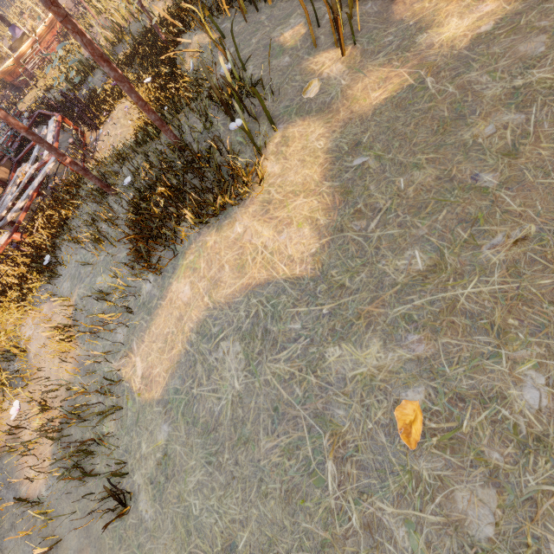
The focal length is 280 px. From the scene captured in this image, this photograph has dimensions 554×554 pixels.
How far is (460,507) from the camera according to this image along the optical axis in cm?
208

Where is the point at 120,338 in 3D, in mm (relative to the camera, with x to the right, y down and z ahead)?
(-2666, 1056, 4727)

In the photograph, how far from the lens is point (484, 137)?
318 cm

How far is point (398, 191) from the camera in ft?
11.1

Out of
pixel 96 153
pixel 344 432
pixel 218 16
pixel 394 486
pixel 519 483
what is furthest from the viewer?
pixel 96 153

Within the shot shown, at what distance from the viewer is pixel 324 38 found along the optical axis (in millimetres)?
5363

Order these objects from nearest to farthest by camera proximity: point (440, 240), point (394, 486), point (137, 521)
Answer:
point (394, 486), point (440, 240), point (137, 521)

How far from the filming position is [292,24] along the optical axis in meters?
6.08

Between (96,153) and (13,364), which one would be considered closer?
(13,364)

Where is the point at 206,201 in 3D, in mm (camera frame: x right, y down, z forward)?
(-1199, -1287, 4707)

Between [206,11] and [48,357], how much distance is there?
28.2 feet

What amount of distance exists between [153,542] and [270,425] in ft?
6.56

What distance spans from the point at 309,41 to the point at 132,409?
7.34 m

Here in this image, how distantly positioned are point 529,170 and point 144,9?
12.8 meters

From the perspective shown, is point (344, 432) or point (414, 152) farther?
point (414, 152)

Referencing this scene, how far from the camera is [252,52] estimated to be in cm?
628

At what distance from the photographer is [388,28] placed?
15.5 ft

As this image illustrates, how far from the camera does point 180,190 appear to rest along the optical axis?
5.00 meters

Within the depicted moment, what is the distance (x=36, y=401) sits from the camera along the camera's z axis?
5555 mm

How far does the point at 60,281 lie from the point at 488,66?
28.8ft

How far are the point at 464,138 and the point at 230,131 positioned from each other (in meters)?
3.90

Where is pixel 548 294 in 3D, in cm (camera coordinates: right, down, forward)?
(229, 15, 234)

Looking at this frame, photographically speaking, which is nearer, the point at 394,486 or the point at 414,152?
the point at 394,486
